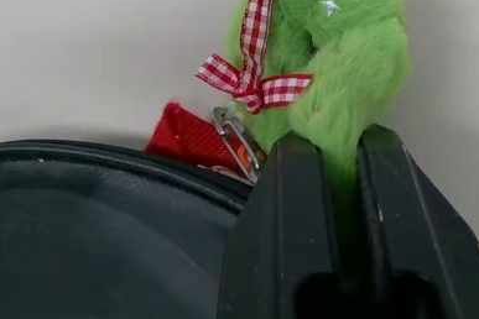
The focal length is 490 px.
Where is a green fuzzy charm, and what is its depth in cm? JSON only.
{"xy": [338, 20], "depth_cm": 9.8}
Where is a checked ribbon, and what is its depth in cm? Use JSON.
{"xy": [244, 83], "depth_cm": 10.2}
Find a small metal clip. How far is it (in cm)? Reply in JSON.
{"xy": [239, 141], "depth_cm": 10.6}
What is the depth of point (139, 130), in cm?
13.3
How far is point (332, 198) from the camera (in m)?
0.078
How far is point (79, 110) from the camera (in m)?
0.141
